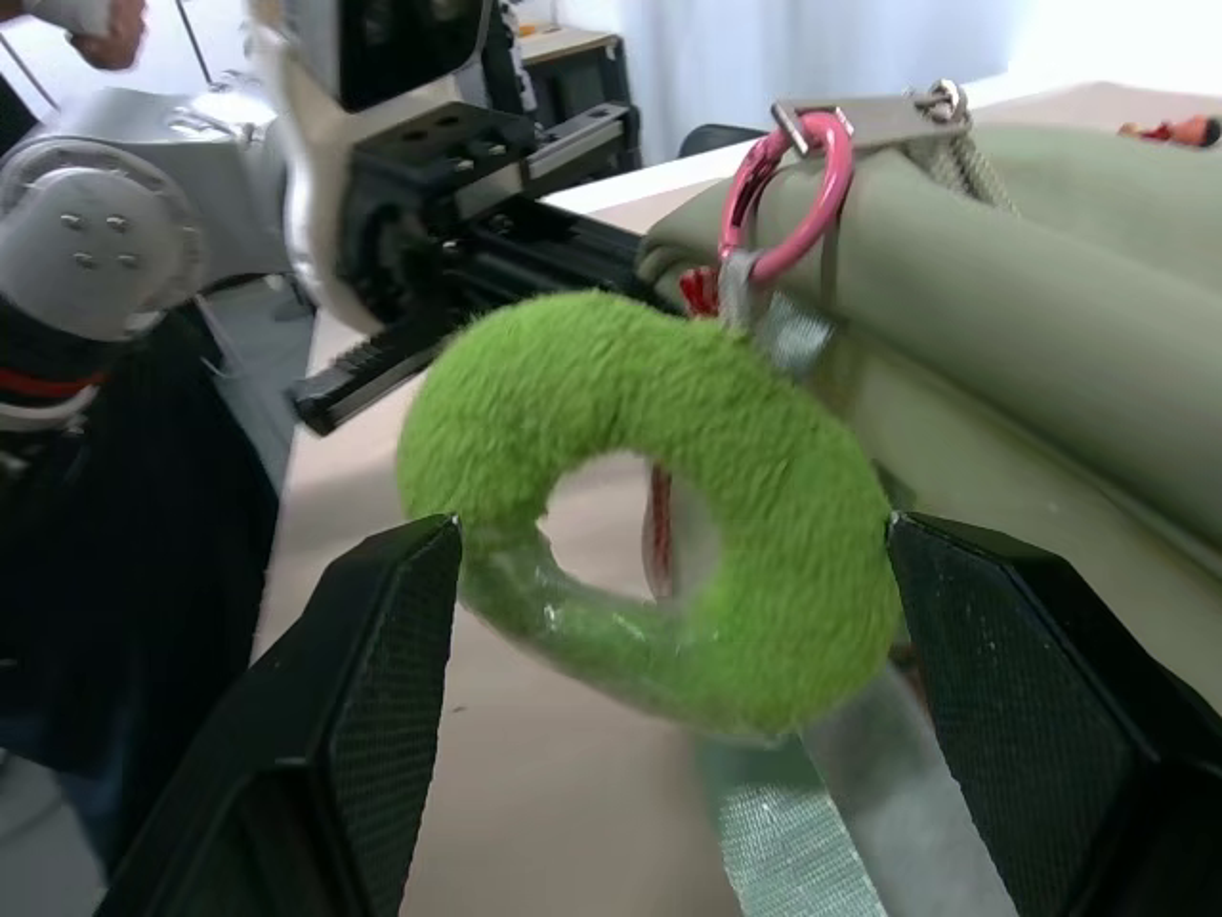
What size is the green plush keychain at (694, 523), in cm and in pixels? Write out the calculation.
Real span ≈ 7.6 cm
Opposite edges: (423, 388), (896, 624)
Apparent span = √((896 - 423)² + (624 - 388)²) = 529 px
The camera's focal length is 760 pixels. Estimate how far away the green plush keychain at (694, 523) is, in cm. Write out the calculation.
Depth = focal length × real span / apparent span = 760 × 7.6 / 529 = 10.9 cm
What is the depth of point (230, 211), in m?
0.22
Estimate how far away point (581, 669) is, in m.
0.11
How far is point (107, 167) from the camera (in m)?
0.21
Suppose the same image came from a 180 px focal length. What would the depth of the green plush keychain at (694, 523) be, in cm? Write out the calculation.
Depth = focal length × real span / apparent span = 180 × 7.6 / 529 = 2.6 cm
